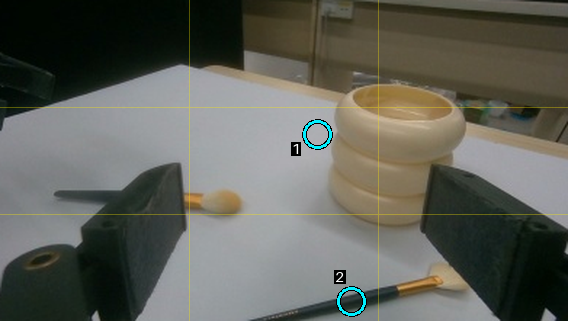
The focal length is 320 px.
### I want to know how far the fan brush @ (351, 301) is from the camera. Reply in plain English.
The fan brush @ (351, 301) is at a depth of 21.4 cm.

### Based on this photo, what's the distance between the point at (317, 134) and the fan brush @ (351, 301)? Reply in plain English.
The segment joining the point at (317, 134) and the fan brush @ (351, 301) has a length of 24.3 cm.

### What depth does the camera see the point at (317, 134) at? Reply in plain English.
From where the picture was taken, the point at (317, 134) is about 42.0 cm away.

